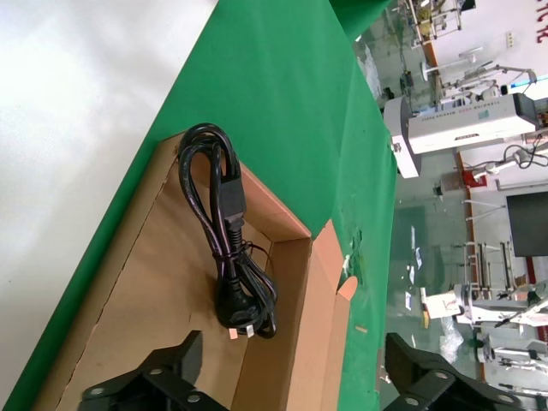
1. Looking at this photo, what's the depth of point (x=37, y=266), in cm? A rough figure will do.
~19cm.
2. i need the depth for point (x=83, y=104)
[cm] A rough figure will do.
~22cm.
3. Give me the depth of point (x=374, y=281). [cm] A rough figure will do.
~63cm.
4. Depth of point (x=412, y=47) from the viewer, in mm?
~4747mm.
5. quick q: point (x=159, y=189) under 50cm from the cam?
Yes.
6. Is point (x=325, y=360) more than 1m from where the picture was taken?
No.
